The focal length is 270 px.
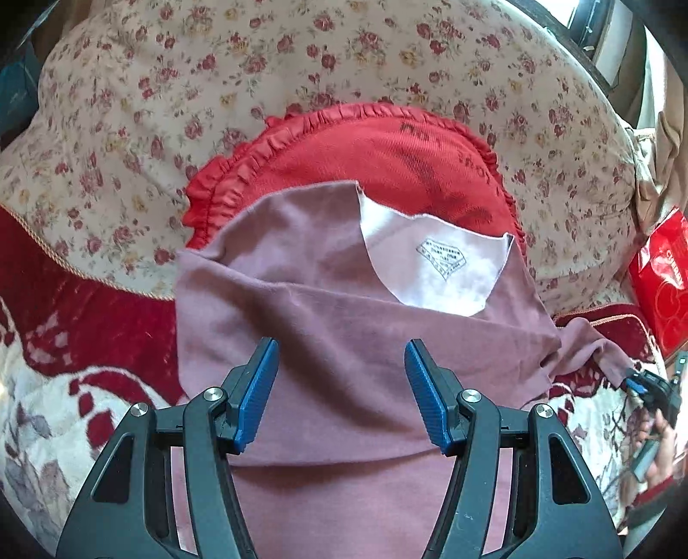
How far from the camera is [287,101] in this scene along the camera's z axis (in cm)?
25.7

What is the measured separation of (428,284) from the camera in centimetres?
20.5

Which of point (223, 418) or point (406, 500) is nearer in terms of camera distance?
point (223, 418)

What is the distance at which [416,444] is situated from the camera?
168mm

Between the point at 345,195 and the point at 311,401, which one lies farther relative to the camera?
the point at 345,195

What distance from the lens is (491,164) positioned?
25.3 centimetres

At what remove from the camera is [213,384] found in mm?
141

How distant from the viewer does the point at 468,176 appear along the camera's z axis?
224 mm

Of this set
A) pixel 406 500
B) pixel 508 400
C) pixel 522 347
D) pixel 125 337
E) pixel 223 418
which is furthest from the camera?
pixel 522 347

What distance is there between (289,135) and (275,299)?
0.493 feet

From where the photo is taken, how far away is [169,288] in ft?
0.863

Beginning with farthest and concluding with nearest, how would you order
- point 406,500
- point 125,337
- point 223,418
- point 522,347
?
point 522,347 > point 125,337 > point 406,500 > point 223,418

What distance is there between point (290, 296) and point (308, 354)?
0.130 feet

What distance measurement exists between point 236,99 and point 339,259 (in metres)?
0.252

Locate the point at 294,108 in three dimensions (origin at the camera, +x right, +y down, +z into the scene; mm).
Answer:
(-54, -205, 261)

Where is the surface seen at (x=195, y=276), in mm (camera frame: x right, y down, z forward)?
(-99, -4, 162)

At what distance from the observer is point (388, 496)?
0.141 m

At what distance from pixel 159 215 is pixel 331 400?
30.9 centimetres

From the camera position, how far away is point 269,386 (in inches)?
3.97

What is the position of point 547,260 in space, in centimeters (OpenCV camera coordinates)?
(36.5, -3.7, 36.3)

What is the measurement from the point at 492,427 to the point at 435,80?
38.2cm

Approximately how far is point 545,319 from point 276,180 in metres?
0.356

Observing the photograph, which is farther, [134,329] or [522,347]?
[522,347]
